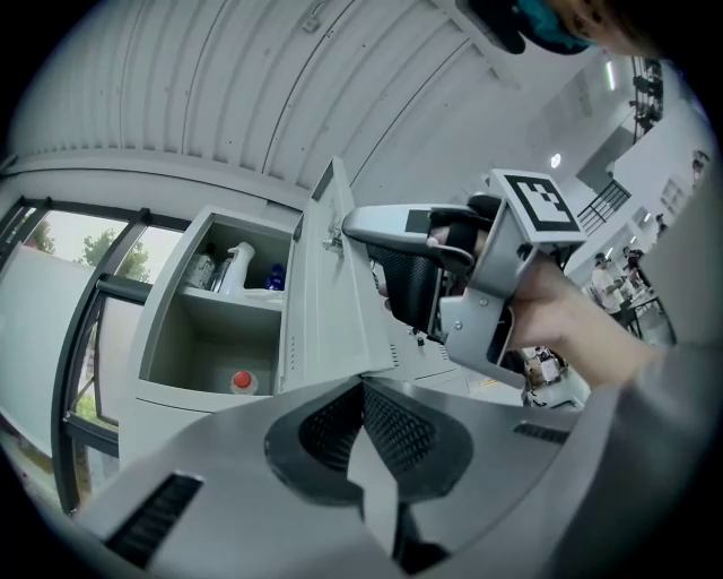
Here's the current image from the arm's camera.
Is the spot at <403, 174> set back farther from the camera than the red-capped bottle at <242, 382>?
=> Yes
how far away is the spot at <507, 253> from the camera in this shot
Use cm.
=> The depth is 7.8 centimeters.
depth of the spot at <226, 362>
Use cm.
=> 48.0 centimeters, roughly.
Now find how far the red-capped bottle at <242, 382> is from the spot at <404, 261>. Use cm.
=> Straight line: 34.7 centimeters.
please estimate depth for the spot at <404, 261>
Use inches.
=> Depth: 6.0 inches.
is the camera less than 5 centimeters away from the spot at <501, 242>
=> No
